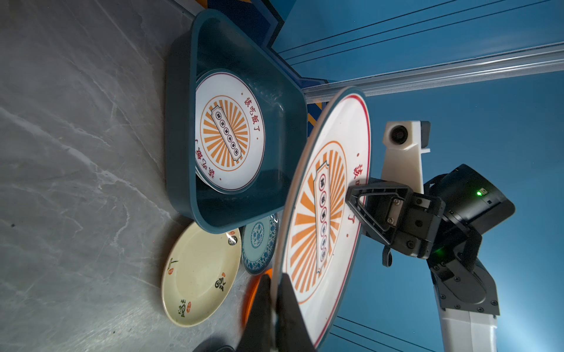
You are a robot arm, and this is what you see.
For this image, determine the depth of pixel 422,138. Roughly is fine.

That's 23cm.

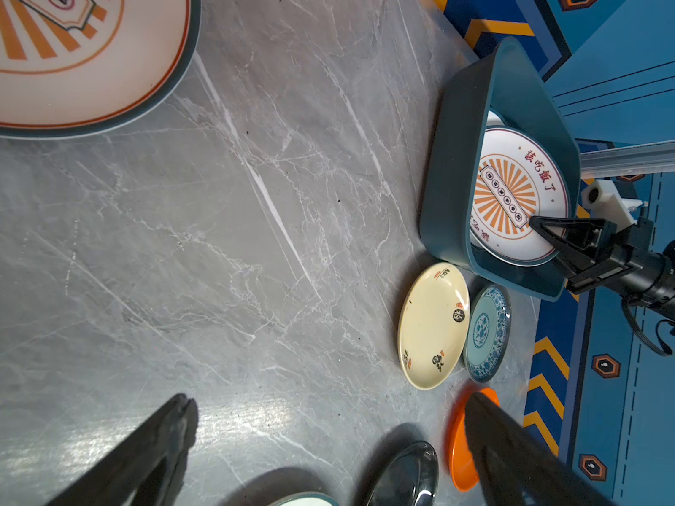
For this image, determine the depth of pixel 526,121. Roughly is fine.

That's 43cm.

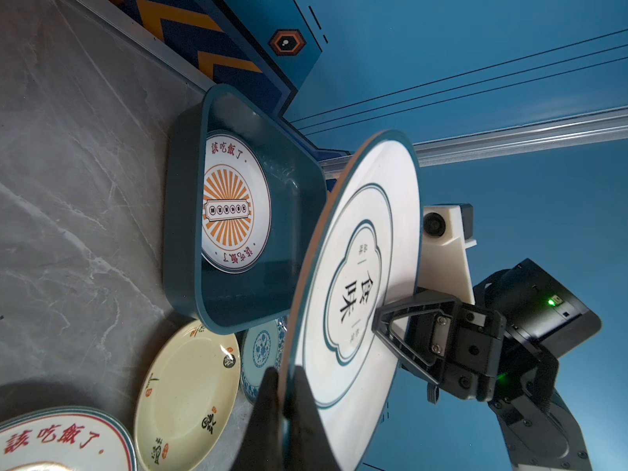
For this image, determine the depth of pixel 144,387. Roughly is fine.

That's 24cm.

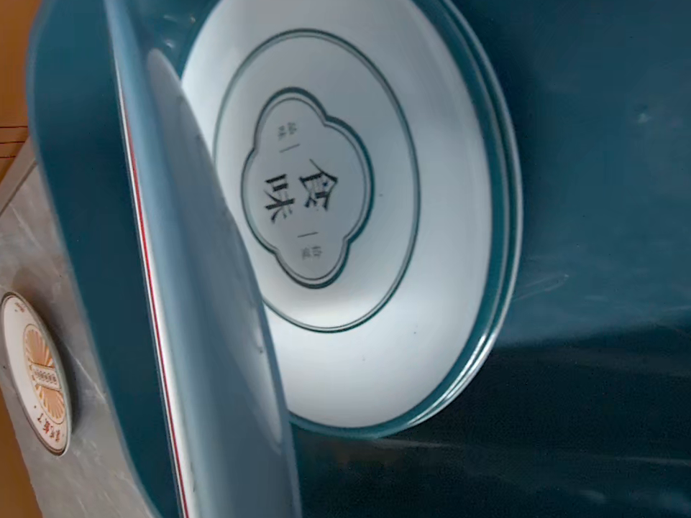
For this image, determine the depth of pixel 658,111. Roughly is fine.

That's 14cm.

